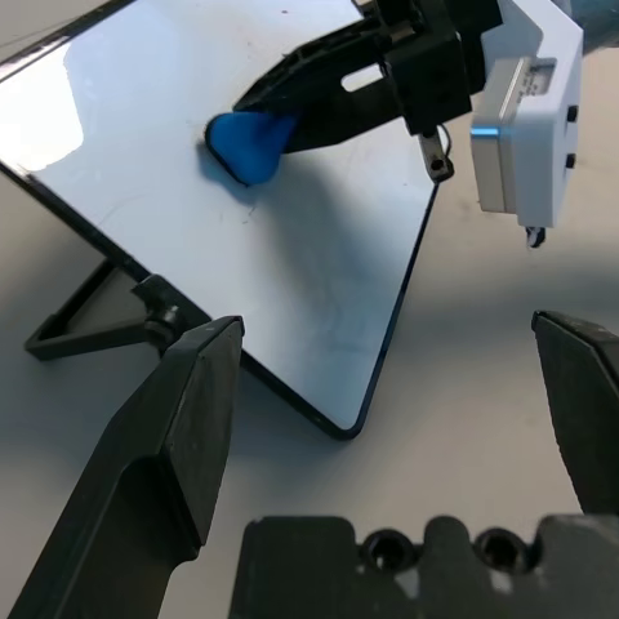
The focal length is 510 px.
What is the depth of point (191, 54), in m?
0.128
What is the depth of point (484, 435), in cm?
14.2
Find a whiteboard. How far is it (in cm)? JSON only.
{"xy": [303, 254], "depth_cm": 14.0}
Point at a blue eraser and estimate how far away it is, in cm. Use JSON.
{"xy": [249, 141], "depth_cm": 12.3}
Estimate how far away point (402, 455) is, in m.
0.136
